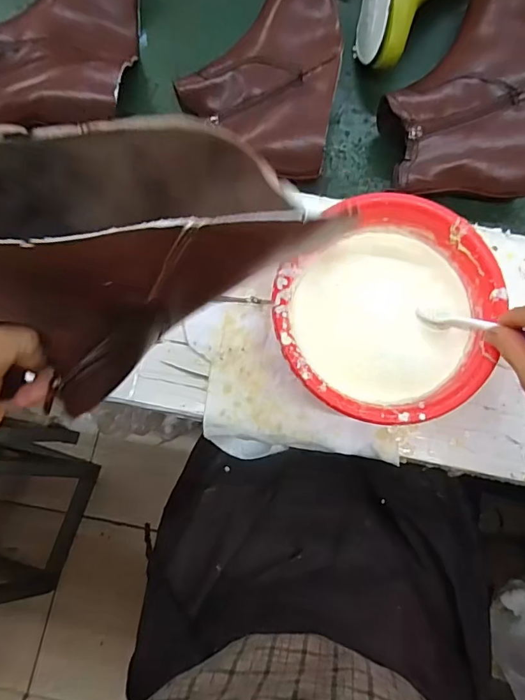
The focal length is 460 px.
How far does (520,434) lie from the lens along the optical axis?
0.420 metres

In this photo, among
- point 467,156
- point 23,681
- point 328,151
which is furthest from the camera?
point 23,681

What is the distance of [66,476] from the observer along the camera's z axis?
1182 mm

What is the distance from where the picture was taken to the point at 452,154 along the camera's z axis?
1.498 feet

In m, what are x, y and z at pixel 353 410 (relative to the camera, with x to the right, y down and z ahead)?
(0.072, 0.048, 0.356)

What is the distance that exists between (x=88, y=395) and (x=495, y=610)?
747mm

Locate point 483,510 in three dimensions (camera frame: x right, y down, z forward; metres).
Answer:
(0.586, 0.424, 1.174)

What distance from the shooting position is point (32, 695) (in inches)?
42.47

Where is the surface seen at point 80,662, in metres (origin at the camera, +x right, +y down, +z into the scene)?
(-0.430, 0.742, 1.120)

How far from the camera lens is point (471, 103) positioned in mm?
456

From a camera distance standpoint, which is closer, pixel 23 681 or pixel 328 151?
pixel 328 151

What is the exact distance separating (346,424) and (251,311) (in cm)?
14.0

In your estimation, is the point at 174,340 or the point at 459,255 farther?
the point at 174,340

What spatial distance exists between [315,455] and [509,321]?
25.1 cm

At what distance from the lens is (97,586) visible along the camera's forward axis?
45.28 inches

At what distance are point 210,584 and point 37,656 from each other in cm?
94.5

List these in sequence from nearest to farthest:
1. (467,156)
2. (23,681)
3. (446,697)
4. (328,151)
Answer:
(446,697) → (467,156) → (328,151) → (23,681)

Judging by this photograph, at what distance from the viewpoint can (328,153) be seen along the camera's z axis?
0.511 m

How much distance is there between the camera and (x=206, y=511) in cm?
48.5

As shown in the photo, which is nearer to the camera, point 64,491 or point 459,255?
point 459,255

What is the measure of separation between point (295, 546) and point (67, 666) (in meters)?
0.987

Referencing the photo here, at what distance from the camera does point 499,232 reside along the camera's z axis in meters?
0.456

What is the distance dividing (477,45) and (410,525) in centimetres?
51.7
